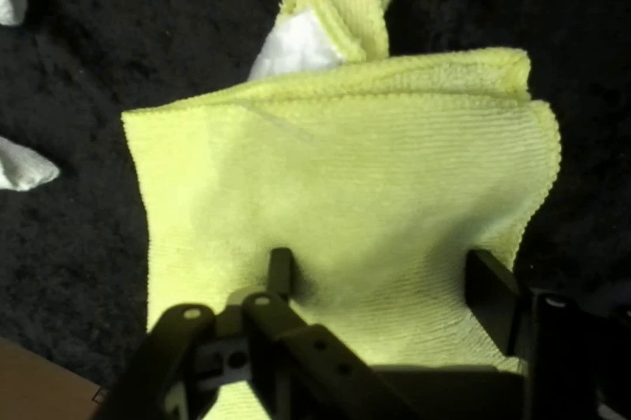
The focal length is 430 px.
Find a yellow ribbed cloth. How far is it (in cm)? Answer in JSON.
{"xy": [373, 164], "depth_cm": 13.8}
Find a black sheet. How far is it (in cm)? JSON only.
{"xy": [35, 254], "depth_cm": 20.7}
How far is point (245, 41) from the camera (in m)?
0.153
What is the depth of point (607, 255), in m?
0.166
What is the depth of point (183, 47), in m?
0.157
